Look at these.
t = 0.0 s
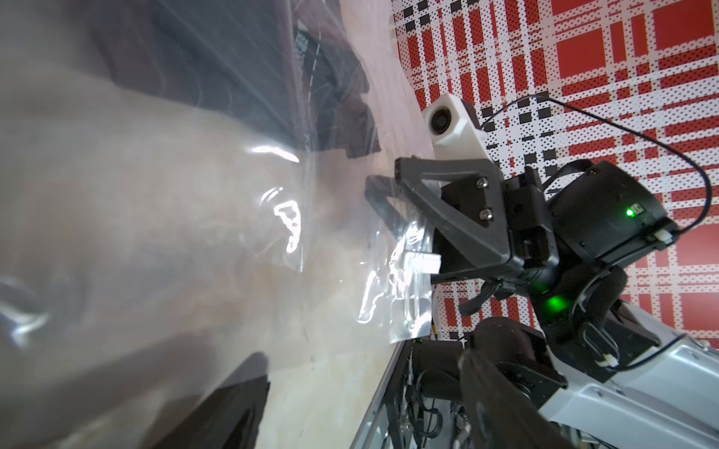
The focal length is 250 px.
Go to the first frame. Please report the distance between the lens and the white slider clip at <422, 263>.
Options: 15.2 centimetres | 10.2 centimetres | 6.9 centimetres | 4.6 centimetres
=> 15.2 centimetres
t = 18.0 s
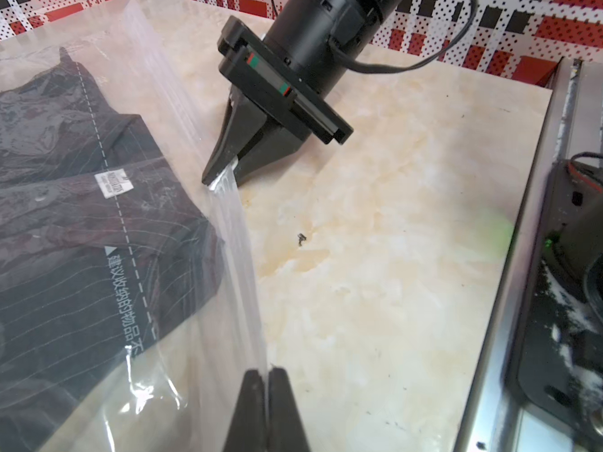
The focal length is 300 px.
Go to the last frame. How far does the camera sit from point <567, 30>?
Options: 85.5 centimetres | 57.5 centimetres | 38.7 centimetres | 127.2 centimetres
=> 38.7 centimetres
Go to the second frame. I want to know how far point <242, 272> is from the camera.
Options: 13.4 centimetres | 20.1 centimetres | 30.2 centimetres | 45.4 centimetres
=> 20.1 centimetres
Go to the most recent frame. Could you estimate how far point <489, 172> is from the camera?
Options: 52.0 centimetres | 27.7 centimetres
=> 27.7 centimetres
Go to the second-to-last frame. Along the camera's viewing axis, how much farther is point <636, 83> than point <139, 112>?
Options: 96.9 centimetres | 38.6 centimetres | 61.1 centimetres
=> 38.6 centimetres
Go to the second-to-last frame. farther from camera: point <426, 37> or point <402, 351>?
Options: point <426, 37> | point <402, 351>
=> point <426, 37>
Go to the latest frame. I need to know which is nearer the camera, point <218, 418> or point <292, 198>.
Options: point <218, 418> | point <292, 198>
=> point <218, 418>
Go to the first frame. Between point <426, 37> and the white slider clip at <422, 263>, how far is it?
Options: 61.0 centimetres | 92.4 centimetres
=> 61.0 centimetres
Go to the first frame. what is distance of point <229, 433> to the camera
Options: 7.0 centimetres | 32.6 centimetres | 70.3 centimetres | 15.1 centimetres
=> 7.0 centimetres
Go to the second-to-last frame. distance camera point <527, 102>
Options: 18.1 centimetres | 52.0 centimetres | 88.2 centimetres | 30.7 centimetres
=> 52.0 centimetres
